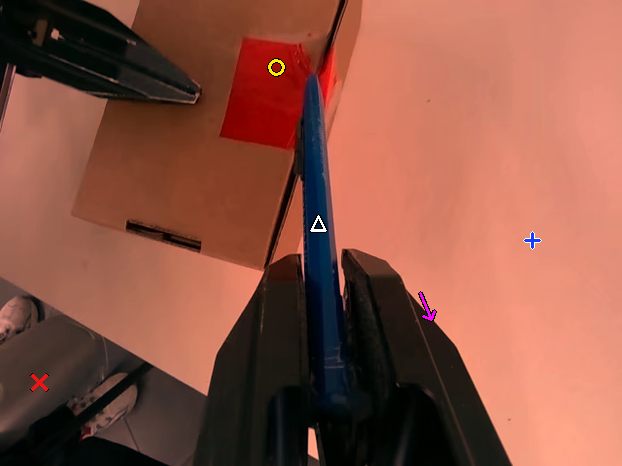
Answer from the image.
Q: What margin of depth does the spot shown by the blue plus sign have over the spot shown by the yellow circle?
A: about 0.05 m
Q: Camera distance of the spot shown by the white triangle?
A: about 0.09 m
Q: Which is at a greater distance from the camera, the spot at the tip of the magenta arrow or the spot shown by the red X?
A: the spot shown by the red X
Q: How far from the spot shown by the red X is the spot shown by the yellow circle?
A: about 0.45 m
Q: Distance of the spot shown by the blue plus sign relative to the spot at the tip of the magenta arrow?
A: about 0.17 m
